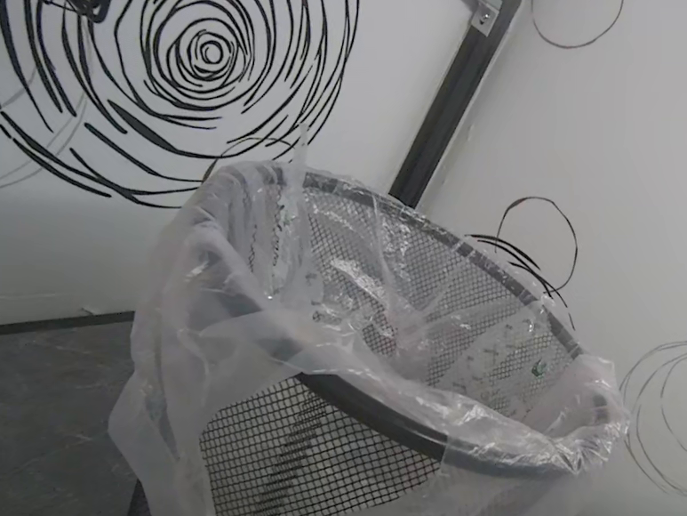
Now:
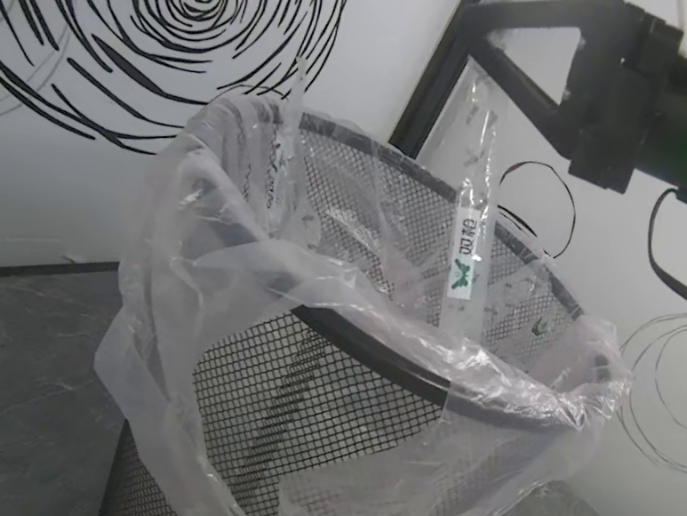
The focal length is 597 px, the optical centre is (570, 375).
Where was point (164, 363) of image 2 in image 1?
[174, 427]
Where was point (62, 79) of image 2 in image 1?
[80, 143]
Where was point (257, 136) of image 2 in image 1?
[262, 199]
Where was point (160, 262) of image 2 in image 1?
[169, 333]
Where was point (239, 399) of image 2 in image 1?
[245, 457]
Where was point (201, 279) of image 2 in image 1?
[207, 349]
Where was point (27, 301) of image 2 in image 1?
[47, 354]
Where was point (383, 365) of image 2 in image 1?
[381, 423]
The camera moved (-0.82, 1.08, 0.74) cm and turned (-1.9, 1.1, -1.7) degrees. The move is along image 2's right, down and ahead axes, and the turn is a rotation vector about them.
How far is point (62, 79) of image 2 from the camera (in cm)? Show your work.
Same point in image 1: (80, 143)
Lens distortion: small, but non-square pixels can throw off triangulation
Estimated depth ≈ 45.6 cm
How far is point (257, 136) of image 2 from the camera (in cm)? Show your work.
Same point in image 1: (262, 199)
Lens distortion: small, but non-square pixels can throw off triangulation
Estimated depth ≈ 30.3 cm
